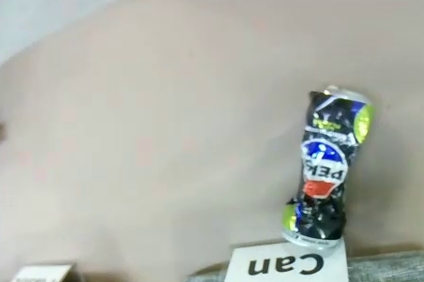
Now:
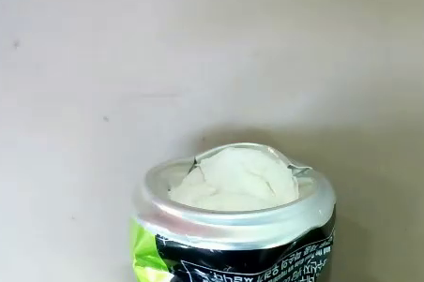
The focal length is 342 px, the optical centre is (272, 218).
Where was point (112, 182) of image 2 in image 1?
[231, 120]
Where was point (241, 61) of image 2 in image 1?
[293, 75]
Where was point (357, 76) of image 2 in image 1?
[336, 82]
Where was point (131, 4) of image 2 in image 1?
[251, 48]
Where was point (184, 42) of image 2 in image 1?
[272, 66]
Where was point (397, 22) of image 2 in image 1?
[350, 62]
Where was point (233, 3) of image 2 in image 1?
[291, 53]
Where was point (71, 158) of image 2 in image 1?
[211, 109]
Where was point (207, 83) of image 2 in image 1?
[280, 82]
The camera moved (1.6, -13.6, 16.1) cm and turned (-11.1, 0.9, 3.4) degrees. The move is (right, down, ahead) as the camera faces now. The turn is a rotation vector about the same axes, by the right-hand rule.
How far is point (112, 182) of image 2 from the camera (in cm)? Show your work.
Match in image 1: (231, 120)
Lens distortion: too large to triangulate
Depth by eye ≈ 13.5 cm
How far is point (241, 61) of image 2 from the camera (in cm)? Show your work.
Match in image 1: (293, 75)
Lens distortion: too large to triangulate
Depth by eye ≈ 10.9 cm
